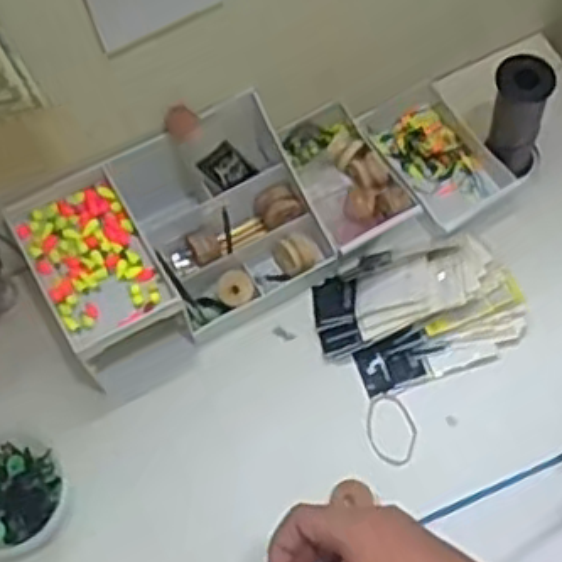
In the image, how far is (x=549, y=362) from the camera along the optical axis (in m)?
0.822

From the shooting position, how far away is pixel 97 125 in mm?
773

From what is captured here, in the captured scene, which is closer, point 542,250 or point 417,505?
point 417,505

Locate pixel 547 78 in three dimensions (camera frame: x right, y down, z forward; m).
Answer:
(0.217, -0.164, 0.797)

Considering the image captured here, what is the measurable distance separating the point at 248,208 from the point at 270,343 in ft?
0.426

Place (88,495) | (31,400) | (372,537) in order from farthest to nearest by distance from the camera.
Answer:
(31,400) > (88,495) > (372,537)

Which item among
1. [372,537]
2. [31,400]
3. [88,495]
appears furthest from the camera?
[31,400]

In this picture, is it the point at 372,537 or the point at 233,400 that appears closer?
the point at 372,537

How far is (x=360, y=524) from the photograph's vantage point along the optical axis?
565mm

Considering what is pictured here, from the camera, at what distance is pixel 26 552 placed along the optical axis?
2.453 feet

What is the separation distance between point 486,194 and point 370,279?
5.87 inches

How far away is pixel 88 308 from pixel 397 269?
0.251m

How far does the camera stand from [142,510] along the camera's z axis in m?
0.763

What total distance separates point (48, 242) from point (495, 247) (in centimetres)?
38.1

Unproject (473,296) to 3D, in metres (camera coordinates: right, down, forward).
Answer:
(0.159, 0.012, 0.803)

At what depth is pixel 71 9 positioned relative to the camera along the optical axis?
2.206ft

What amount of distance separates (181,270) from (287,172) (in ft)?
0.414

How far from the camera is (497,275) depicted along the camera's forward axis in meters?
0.819

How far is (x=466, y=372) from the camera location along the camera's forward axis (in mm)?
813

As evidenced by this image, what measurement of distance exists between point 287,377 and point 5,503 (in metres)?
0.242

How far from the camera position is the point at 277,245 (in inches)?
33.44

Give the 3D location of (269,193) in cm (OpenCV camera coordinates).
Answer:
(-1.0, -7.6, 86.8)

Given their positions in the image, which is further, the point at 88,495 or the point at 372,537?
the point at 88,495
